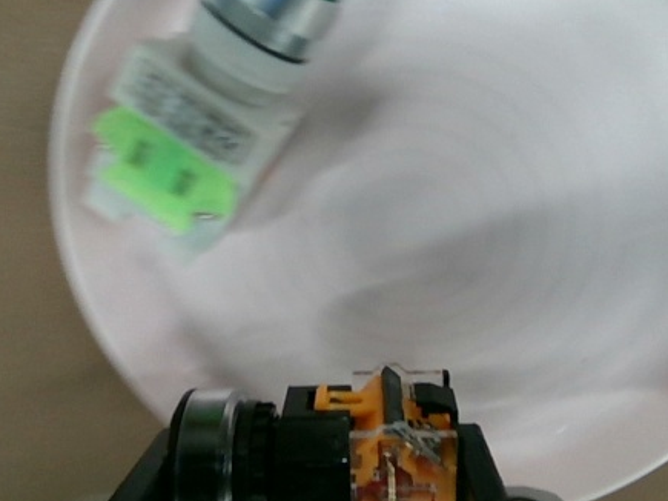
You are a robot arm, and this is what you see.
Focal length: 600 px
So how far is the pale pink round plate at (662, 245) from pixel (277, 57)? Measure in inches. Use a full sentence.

The segment joining the pale pink round plate at (662, 245) and pixel (277, 57) has a length of 4.2 in.

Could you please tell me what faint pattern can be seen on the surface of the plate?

Faint concentric rings

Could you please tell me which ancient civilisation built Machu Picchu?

The Inca civilisation built Machu Picchu.

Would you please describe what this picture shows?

A gripper holds a black and orange electrical-looking part over a pale round plate, on which a white part with a bright green piece and a shiny metal end is lying.

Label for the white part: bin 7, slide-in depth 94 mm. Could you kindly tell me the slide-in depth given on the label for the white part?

94 mm

